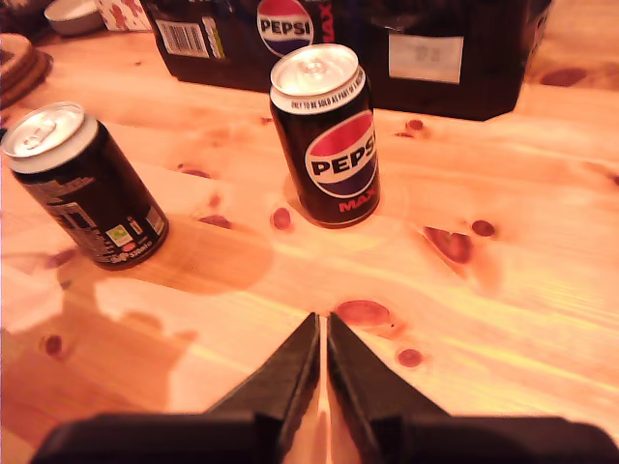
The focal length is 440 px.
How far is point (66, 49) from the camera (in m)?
0.645
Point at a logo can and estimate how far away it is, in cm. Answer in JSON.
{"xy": [323, 136], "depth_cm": 26.3}
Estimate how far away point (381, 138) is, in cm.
38.6
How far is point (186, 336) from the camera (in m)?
0.294
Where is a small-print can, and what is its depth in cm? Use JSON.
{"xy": [81, 183], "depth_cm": 27.9}
